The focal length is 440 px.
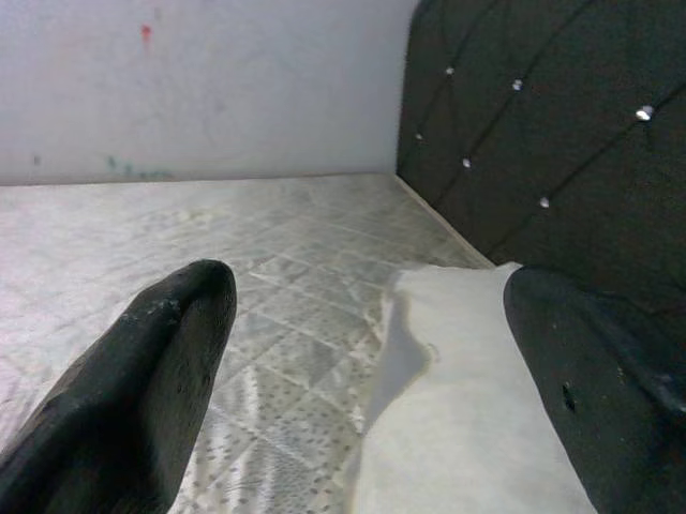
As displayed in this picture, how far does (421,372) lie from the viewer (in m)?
0.439

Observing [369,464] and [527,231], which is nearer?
[369,464]

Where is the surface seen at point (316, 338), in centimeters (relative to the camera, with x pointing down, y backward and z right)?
(13.1, -69.4, -4.9)

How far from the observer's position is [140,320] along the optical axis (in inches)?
2.71

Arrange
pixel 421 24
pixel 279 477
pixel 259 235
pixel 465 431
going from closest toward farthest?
pixel 465 431, pixel 279 477, pixel 259 235, pixel 421 24

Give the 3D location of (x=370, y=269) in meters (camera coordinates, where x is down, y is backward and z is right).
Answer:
(0.026, -0.886, 0.046)

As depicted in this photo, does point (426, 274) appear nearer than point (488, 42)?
Yes

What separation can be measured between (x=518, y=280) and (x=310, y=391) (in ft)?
1.763

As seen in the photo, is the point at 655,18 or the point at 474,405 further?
the point at 655,18

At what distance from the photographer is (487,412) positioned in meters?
0.371

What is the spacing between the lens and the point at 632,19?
57.8 centimetres

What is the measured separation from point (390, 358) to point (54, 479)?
45.1 centimetres

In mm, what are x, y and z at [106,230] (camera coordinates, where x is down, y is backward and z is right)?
(-59, -979, -543)

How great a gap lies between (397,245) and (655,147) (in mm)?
522

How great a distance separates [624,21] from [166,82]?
1.048 metres

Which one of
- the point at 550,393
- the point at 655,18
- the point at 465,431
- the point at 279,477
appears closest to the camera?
the point at 550,393

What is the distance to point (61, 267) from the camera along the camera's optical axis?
2.748 ft

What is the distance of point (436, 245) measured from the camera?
3.237 feet

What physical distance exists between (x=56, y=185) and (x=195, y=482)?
1.049m

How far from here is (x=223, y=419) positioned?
54.9cm

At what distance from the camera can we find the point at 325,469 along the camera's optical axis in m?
0.498

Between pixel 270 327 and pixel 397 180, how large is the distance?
0.768 m

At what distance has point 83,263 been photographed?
2.799 ft
